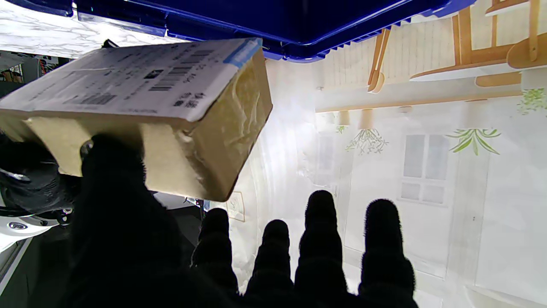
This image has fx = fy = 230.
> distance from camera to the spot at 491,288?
About 16 inches.
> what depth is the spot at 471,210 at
Around 18 inches.
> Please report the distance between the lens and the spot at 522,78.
16 inches from the camera.
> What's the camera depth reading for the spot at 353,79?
23 inches.
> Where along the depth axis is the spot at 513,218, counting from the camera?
It's roughly 16 inches from the lens.
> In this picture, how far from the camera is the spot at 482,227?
The depth is 17 inches.
